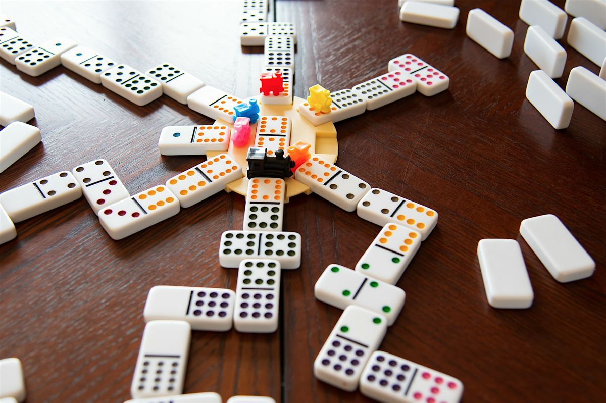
How long is the white domino at (191, 306) in reality?
Answer: approximately 0.049 m
need width of the white domino at (191, 306)
Answer: approximately 0.023 m
Guess how far the white domino at (191, 306) is from the lens.
Answer: approximately 0.490 m
